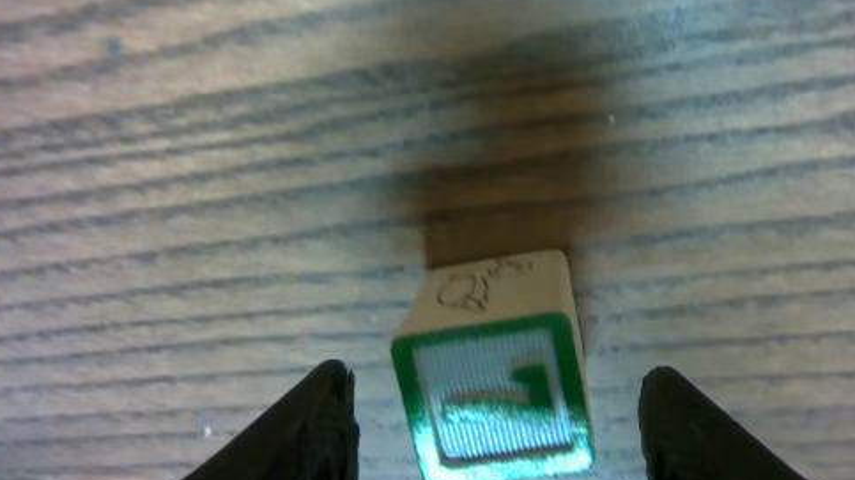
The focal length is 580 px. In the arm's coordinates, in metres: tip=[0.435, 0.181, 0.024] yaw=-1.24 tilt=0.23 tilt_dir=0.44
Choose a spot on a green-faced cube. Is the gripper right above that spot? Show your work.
Green-faced cube: pixel (487, 353)
Going straight down, the gripper lands at: (510, 394)
Gap right in the image ≈ -0.003 m
Gap up in the image ≈ 0.009 m
Image right, in the arm's axes = (cos(yaw), sin(yaw)) = (cos(-1.24), sin(-1.24)) = (0.325, -0.946)
Image up, in the arm's axes = (-sin(yaw), cos(yaw)) = (0.946, 0.325)
Move = gap right × image right + gap up × image up = -0.003 × (0.325, -0.946) + 0.009 × (0.946, 0.325) = (0.008, 0.006) m
Target = tip + move = (0.435, 0.181) + (0.008, 0.006) = (0.443, 0.187) m
Length of the move = √(0.008² + 0.006²) = 0.010 m
Lined up (within 0.02 m)? 0.010 < 0.02, so yes
